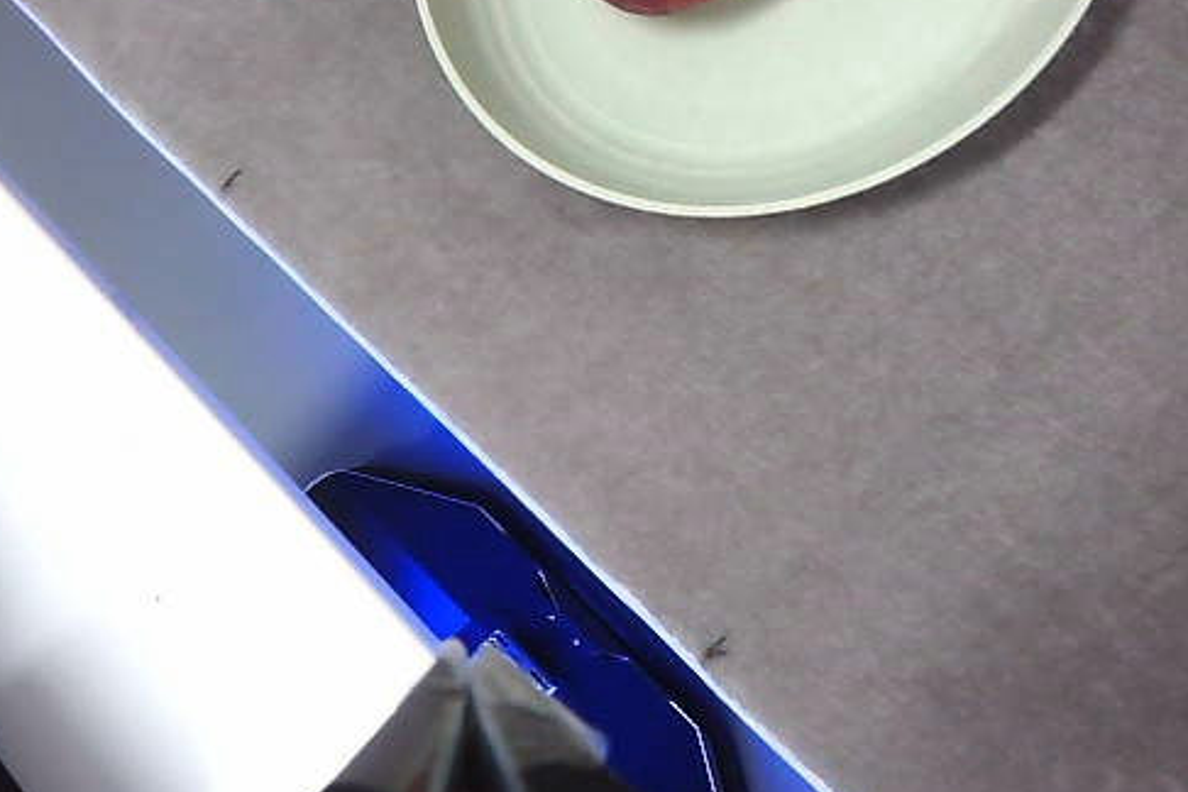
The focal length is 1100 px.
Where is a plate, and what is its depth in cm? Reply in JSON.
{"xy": [844, 81], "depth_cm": 32.0}
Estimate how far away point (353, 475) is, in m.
1.020
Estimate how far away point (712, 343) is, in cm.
32.5
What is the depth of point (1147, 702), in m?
0.282
